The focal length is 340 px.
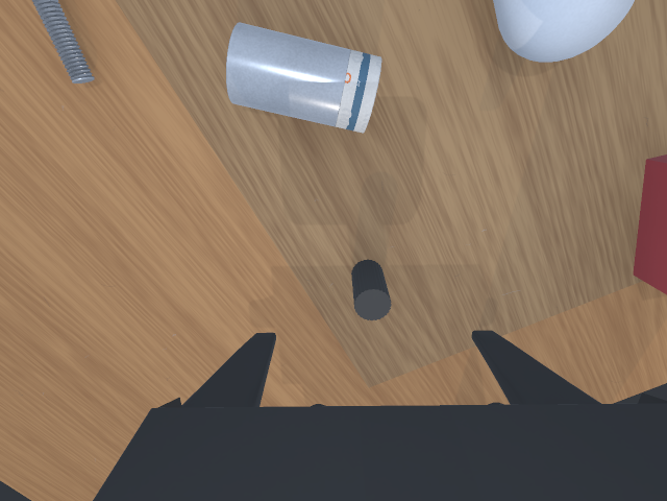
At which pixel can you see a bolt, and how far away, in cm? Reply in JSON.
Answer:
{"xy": [64, 40], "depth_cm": 12.4}

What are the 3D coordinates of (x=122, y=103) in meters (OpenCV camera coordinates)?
(-0.086, -0.060, 0.140)

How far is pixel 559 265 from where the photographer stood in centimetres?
16.8

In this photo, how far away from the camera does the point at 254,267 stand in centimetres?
17.0

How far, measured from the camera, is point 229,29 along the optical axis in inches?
5.08

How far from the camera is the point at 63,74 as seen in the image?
136 mm

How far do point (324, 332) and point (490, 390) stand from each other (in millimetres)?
106

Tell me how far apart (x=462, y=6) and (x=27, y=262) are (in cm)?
22.5

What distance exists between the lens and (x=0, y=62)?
13.5 cm

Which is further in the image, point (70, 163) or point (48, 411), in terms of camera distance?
point (48, 411)

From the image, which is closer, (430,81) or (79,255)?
(430,81)

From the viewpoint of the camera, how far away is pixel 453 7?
0.413 feet

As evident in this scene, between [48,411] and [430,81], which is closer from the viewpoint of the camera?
[430,81]

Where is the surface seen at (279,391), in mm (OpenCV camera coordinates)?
(-32, 84, 203)

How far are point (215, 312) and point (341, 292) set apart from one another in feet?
0.222

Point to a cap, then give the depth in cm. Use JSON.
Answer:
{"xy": [370, 290], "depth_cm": 14.1}

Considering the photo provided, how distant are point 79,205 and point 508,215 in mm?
197

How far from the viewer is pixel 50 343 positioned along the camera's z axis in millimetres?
190

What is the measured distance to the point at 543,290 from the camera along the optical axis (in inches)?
6.84

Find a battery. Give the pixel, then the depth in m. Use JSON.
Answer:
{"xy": [301, 77], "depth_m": 0.112}
